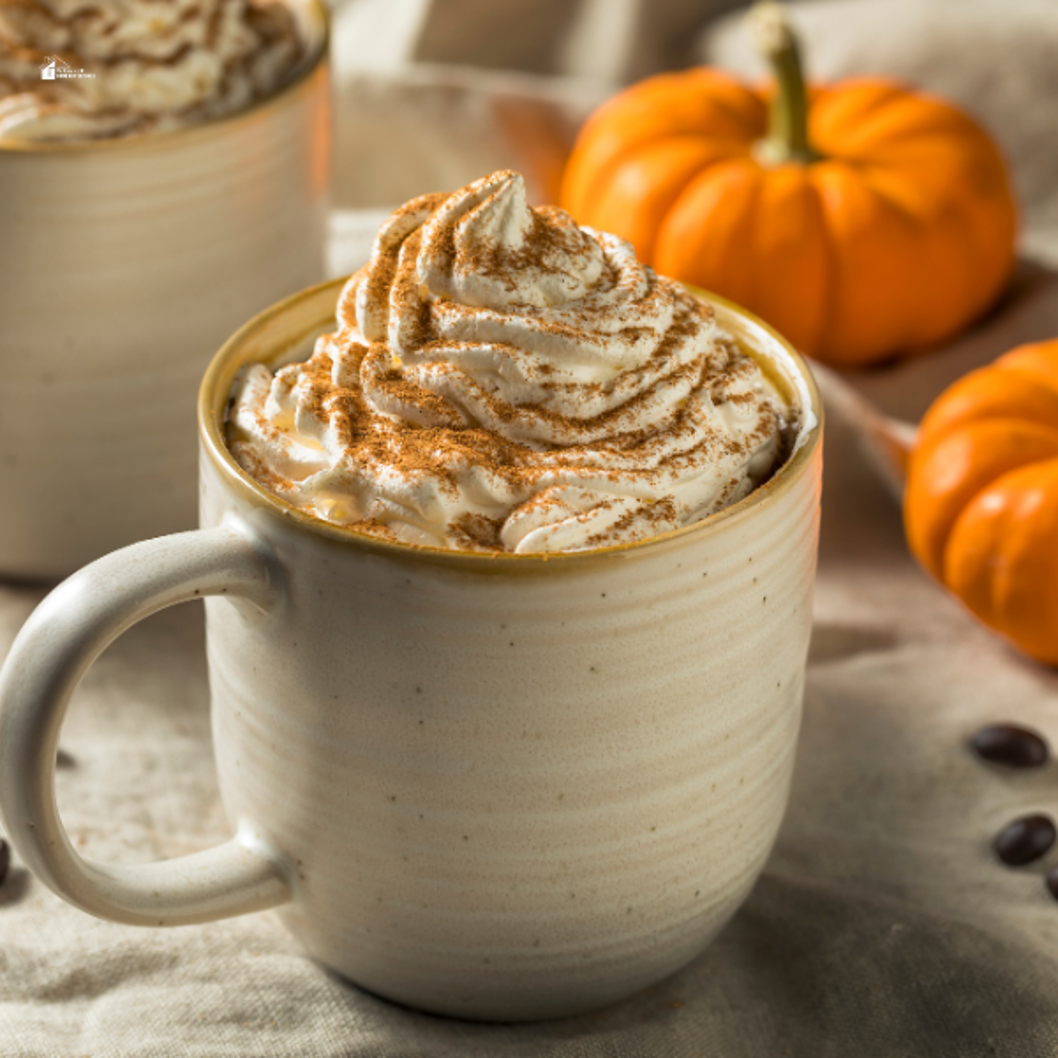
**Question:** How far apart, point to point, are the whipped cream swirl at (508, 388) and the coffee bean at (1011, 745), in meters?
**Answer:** ~0.126m

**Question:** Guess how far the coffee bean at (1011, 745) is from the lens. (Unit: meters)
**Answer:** ~0.377m

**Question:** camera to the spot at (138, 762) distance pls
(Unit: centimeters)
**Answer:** ~37.7cm

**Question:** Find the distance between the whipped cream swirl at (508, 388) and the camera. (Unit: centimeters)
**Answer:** ~29.8cm

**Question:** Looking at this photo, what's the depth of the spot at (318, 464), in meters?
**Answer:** ~0.293m

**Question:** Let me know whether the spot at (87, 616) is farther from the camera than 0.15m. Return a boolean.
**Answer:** True

